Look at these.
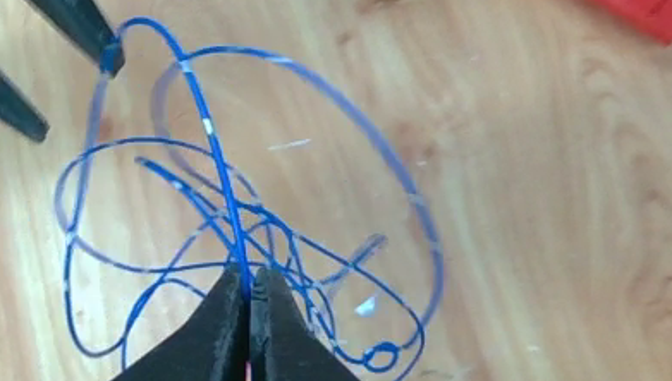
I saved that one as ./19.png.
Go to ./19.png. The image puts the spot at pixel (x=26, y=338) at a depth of 14.9 inches.
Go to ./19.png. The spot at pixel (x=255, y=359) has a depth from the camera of 3.9 inches.
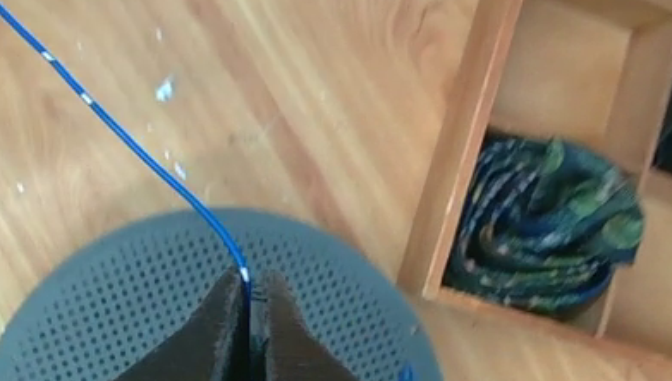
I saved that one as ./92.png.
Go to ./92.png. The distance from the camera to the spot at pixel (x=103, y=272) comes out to 11.7 inches.
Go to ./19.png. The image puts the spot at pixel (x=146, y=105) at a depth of 15.9 inches.
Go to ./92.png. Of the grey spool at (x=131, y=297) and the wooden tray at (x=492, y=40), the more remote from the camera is the wooden tray.
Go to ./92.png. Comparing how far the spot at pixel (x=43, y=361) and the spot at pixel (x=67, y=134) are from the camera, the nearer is the spot at pixel (x=43, y=361).
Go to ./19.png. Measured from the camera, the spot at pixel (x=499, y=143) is 15.1 inches away.
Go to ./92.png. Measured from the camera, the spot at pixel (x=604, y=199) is 13.1 inches away.
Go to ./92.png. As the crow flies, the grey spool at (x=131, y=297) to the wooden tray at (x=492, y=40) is 8.1 inches.
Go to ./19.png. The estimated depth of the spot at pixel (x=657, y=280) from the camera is 14.3 inches.
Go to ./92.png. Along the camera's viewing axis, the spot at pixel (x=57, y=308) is 11.6 inches out.
